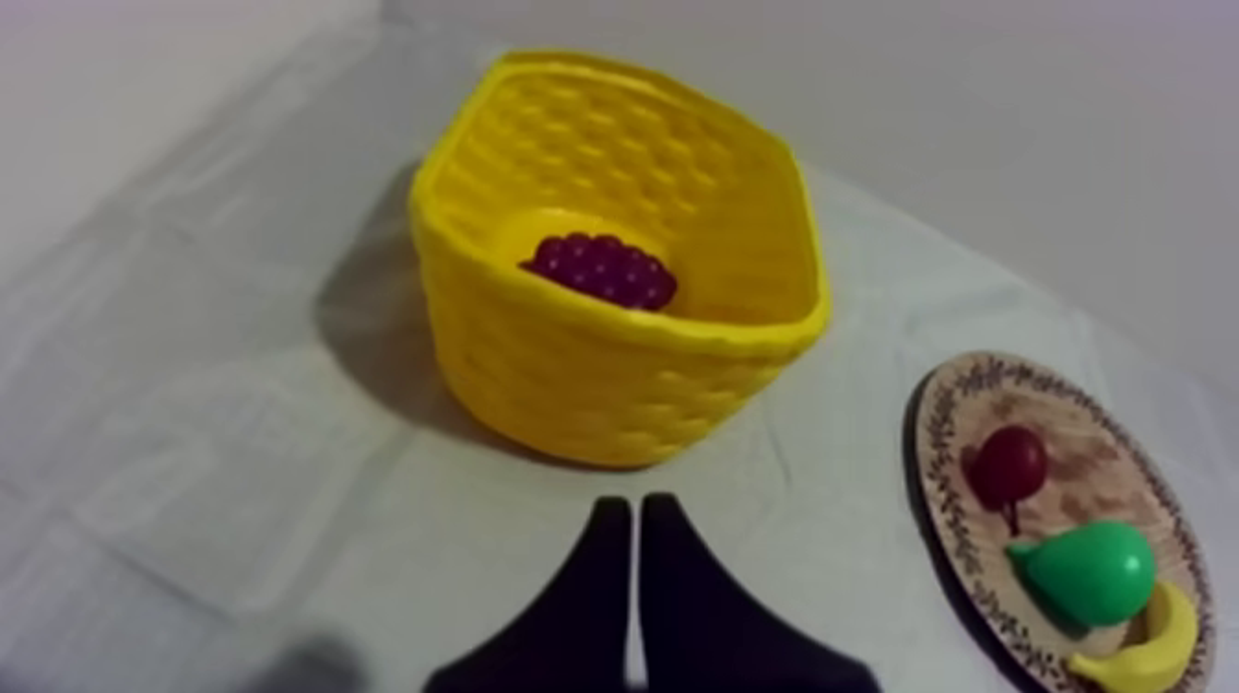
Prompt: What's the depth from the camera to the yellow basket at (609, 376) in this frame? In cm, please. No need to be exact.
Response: The camera is 29 cm from the yellow basket at (609, 376).

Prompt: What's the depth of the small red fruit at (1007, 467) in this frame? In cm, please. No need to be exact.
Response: The camera is 39 cm from the small red fruit at (1007, 467).

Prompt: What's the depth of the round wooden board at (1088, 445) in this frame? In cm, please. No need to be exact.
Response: The camera is 48 cm from the round wooden board at (1088, 445).

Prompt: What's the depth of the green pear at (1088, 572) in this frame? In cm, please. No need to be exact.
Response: The camera is 33 cm from the green pear at (1088, 572).

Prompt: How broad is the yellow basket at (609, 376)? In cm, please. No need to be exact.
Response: Around 18 cm, I'd say.

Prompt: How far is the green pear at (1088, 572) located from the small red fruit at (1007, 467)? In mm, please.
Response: It's about 88 mm.

